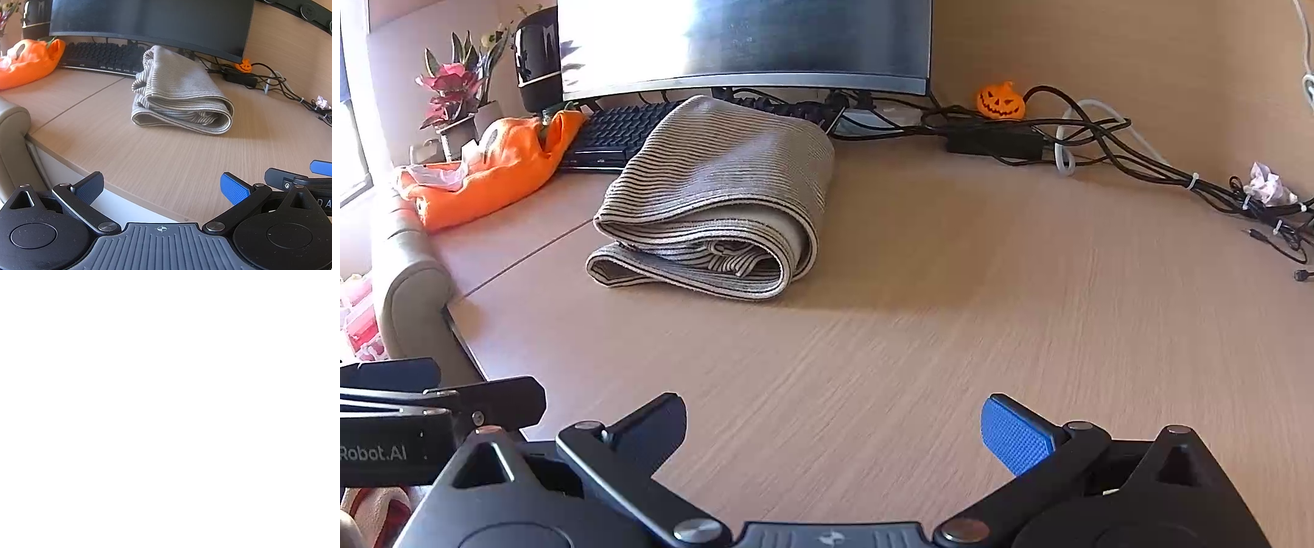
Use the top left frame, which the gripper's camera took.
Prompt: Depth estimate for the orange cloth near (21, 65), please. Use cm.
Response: around 35.0cm

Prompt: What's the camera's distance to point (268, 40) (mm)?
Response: around 491mm

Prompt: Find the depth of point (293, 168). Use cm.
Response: around 26.1cm

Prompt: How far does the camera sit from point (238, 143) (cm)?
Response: around 29.6cm

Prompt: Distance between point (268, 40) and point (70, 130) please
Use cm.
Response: around 63.7cm

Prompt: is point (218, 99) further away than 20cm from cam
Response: yes

